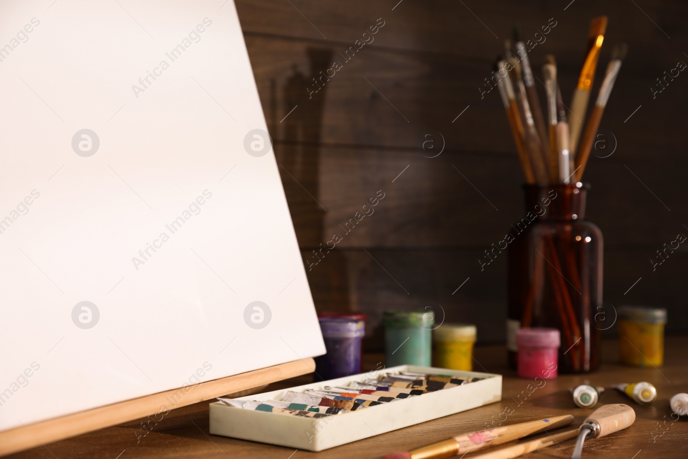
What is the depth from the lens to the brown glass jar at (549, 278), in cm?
149.3
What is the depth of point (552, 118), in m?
1.50
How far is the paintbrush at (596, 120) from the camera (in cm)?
151.6
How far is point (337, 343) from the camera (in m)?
1.43
